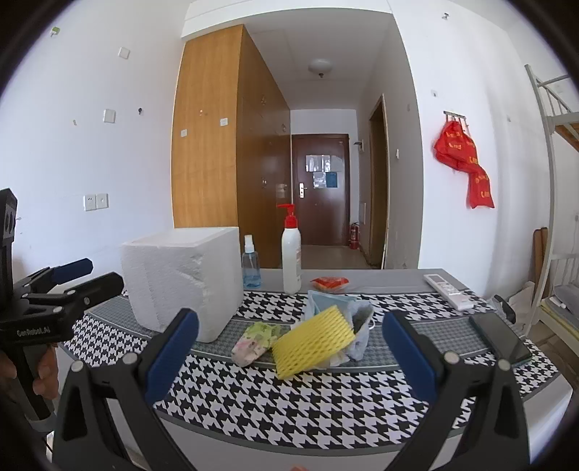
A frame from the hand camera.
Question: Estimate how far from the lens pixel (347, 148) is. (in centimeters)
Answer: 358.5 cm

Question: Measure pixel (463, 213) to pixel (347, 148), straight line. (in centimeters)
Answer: 286.1 cm

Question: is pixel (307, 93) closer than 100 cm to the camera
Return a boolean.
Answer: false

